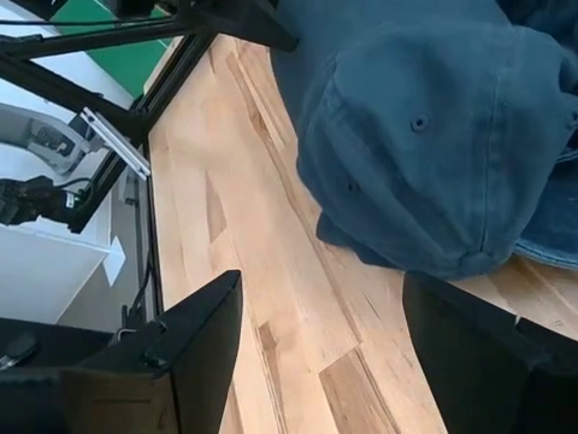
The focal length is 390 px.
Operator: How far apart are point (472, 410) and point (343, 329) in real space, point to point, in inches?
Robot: About 7.9 in.
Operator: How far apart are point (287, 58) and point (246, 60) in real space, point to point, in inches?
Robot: About 11.2 in.
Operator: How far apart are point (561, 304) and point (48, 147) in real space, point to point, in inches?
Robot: About 125.9 in.
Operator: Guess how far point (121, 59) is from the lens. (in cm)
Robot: 310.3 cm from the camera.
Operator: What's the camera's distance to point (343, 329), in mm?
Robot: Estimated at 271 mm.
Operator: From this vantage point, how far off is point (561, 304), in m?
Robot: Approximately 0.185 m.
